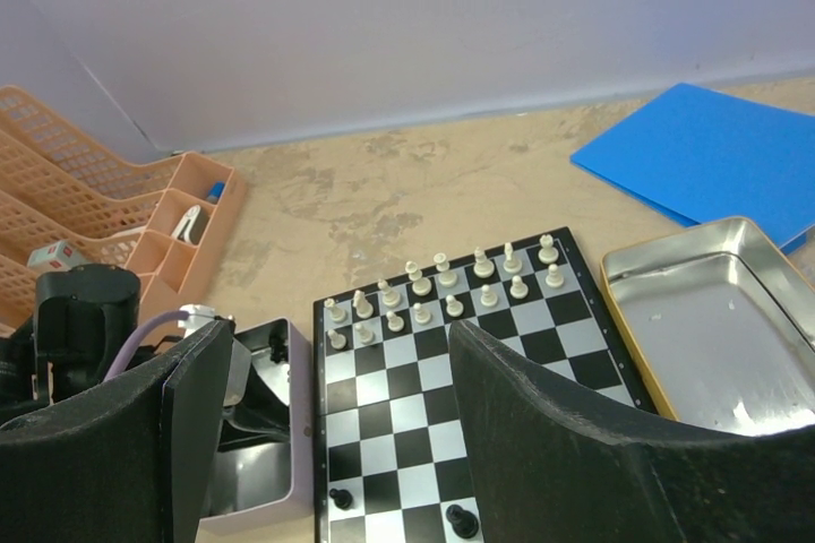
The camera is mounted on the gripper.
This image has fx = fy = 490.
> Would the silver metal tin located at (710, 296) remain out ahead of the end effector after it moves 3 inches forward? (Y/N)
Y
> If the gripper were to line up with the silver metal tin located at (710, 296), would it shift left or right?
right
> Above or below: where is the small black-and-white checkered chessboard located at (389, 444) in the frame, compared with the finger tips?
below
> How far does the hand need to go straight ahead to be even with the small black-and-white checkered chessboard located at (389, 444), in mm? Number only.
73
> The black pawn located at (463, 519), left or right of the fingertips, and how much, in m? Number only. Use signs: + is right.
+0.089
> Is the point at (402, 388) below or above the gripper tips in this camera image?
below
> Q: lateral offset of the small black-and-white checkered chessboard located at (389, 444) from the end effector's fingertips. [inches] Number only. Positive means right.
+1.6
